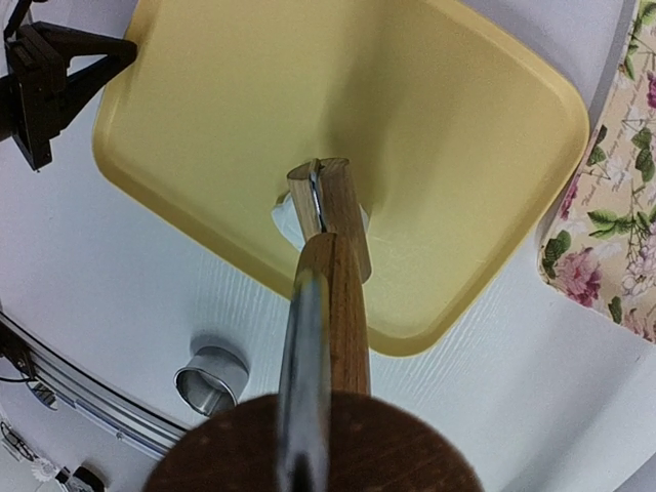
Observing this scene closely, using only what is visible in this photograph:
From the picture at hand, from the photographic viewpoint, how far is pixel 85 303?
0.322 metres

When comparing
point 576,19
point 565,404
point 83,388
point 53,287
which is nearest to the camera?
point 576,19

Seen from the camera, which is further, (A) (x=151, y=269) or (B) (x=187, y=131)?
(A) (x=151, y=269)

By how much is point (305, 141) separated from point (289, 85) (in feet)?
0.124

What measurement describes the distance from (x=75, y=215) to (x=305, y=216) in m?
0.265

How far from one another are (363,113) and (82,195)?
25.6 cm

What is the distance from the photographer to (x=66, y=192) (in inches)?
10.84

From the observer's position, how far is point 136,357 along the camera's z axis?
329 mm

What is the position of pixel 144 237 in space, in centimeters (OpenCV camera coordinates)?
(-14.7, -0.8, 27.0)

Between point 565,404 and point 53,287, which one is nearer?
point 565,404

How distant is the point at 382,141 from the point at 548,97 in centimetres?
11.1

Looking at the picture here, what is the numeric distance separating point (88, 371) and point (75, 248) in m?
0.185

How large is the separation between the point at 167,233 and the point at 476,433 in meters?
0.321

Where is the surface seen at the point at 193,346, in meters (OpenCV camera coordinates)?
(-0.117, 0.092, 0.301)

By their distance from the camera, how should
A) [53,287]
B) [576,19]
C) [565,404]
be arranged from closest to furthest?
[576,19], [565,404], [53,287]

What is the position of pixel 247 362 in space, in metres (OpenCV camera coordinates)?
(-0.063, 0.101, 0.292)

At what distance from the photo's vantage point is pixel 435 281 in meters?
0.230

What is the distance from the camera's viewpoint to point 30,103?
0.129 metres

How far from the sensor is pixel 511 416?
25.9cm

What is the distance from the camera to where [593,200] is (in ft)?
0.602

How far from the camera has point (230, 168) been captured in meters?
0.233

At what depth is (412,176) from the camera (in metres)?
0.209

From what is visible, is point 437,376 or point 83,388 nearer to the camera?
point 437,376
